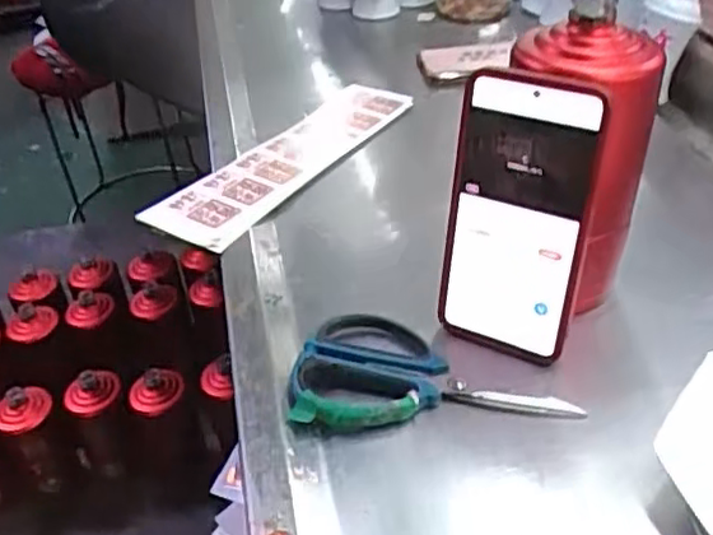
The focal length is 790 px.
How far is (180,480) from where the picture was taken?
3.699 ft

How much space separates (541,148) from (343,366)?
0.171m

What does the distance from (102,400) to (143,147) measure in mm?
1094

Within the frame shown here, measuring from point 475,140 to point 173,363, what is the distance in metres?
0.824

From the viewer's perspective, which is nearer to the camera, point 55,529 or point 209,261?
point 55,529

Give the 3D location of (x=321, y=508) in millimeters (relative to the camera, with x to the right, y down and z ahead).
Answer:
(-18, 124, 405)

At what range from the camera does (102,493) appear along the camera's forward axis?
111.1cm

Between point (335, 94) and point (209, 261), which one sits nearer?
point (335, 94)

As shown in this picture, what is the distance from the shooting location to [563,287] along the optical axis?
46.0 centimetres

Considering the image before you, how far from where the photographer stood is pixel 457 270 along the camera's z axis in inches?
19.23

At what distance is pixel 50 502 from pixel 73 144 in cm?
105.8

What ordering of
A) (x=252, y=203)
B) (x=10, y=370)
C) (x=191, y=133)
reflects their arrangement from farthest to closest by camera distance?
(x=191, y=133)
(x=10, y=370)
(x=252, y=203)

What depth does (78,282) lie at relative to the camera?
128.7cm

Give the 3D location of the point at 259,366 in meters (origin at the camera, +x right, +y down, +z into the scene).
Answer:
(-0.060, 0.061, 0.482)

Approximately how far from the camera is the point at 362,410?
1.460 feet

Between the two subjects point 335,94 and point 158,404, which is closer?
point 335,94

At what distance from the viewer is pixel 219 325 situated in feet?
3.985

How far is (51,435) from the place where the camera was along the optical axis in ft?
3.640

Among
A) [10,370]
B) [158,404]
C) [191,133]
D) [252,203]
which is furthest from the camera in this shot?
[191,133]

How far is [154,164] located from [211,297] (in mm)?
902

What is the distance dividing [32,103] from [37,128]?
6.7cm

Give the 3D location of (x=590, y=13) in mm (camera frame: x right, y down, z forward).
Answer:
(135, -147, 455)

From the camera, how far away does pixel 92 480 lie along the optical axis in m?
1.121
